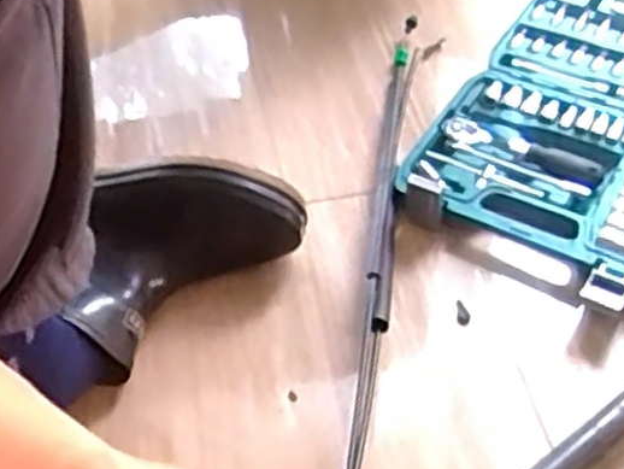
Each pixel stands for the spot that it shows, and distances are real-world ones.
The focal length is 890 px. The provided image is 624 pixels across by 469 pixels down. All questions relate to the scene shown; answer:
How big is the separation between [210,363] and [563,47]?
514 mm

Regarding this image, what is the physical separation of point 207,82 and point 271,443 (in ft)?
2.667

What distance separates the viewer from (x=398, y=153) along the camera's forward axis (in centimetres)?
85.8

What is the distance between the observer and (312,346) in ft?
2.345

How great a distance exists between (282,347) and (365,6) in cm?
48.0

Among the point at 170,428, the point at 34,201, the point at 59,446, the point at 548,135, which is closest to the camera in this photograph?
the point at 59,446

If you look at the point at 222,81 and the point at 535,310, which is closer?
the point at 535,310

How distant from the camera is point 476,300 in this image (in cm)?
75.6

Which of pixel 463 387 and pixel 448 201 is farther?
pixel 448 201

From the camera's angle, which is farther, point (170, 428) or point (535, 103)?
point (535, 103)

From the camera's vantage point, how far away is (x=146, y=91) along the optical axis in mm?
1361

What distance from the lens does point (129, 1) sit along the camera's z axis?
1.033 metres

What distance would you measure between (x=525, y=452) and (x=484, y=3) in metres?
0.606

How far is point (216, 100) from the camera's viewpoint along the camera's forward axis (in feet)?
4.524

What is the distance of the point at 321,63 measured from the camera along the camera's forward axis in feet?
3.162

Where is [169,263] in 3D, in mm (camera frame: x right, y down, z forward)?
(-116, 24, 741)

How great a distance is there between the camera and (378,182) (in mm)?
818

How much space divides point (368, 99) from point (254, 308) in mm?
287

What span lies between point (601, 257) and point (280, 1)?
1.675 feet

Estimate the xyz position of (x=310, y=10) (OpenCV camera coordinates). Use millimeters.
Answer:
(-2, -260, 1031)

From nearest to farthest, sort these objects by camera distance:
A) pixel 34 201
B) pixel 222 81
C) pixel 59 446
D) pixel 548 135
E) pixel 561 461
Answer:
pixel 59 446, pixel 34 201, pixel 561 461, pixel 548 135, pixel 222 81

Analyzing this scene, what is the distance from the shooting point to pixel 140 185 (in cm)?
71.6

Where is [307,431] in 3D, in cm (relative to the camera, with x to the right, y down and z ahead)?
(-0.3, 14.4, 66.1)
